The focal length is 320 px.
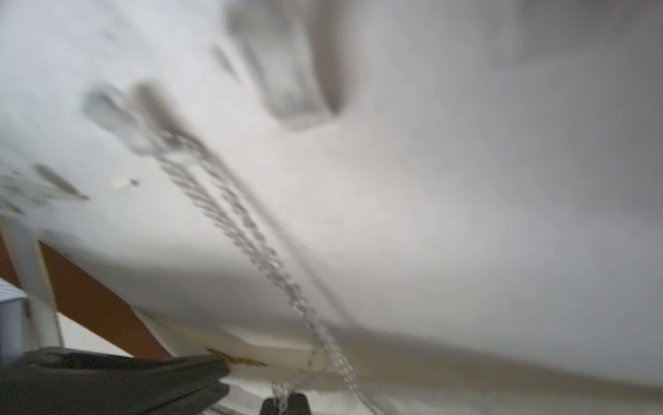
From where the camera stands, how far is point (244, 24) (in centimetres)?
3.6

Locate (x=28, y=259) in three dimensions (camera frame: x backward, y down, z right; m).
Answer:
(-0.109, 0.019, -0.121)

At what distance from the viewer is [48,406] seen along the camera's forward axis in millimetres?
67

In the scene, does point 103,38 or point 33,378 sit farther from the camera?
point 33,378

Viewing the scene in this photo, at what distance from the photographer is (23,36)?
0.04 metres

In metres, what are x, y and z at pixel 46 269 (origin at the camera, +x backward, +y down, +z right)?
(-0.113, 0.024, -0.117)

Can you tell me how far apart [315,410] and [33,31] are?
5.27 inches

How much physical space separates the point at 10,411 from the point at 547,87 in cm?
11.3

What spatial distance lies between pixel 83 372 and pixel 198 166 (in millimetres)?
75

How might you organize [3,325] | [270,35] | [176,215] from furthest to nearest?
[3,325], [176,215], [270,35]

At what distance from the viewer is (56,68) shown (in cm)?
4.1

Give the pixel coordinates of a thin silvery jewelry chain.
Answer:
(245, 237)

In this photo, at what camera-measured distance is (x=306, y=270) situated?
7.5cm

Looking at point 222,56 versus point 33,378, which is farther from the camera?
point 33,378

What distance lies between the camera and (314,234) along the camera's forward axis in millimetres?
60

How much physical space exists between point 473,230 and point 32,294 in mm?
154

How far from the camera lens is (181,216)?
0.206ft

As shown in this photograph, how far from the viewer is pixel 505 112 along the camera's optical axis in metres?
0.04
